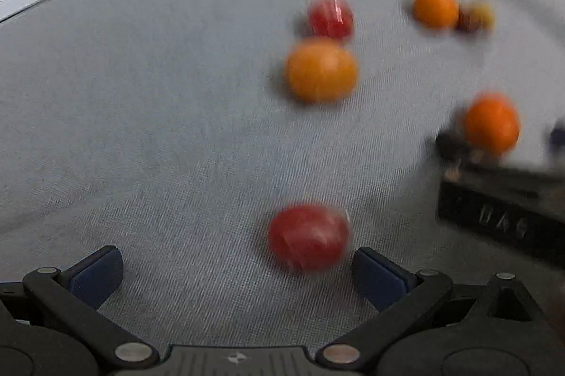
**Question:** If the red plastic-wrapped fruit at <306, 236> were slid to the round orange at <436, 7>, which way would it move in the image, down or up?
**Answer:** up

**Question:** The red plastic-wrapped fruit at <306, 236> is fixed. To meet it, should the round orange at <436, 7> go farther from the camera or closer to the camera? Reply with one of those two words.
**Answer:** closer

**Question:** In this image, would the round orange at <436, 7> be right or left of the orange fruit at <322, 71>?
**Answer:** right

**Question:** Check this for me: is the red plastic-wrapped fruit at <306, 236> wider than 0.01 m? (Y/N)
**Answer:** Y

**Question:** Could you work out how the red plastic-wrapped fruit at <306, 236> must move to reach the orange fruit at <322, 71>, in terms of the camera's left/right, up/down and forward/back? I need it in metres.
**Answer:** right by 0.017, up by 0.075 and forward by 0.042

